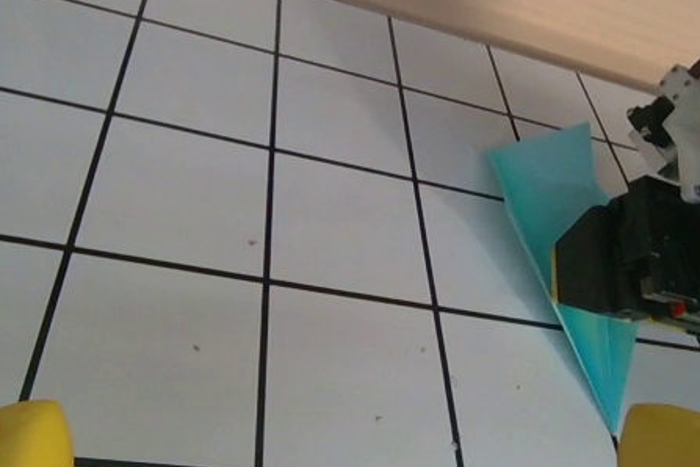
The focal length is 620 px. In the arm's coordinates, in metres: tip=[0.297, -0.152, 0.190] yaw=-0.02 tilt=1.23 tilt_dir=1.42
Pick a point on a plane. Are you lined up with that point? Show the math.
Plane: pixel (598, 348)
Where the gripper would land if lowered straight down: below the picture
Offset right in the picture ~ 0.224 m
Offset up in the picture ~ 0.150 m
Picture right, in the arm's axes = (cos(yaw), sin(yaw)) = (cos(-0.02), sin(-0.02)) = (1.000, -0.020)
Picture up, in the arm's axes = (-sin(yaw), cos(yaw)) = (0.020, 1.000)
Move = offset right * picture right + offset up * picture up = 0.224 * (1.000, -0.020) + 0.150 * (0.020, 1.000) = (0.227, 0.146) m
New position = tip + move = (0.297, -0.152) + (0.227, 0.146) = (0.524, -0.006) m
Distance to move = sqrt(0.227**2 + 0.146**2) = 0.270 m
Lined up (within 0.02 m)? 0.270 >= 0.02, so no
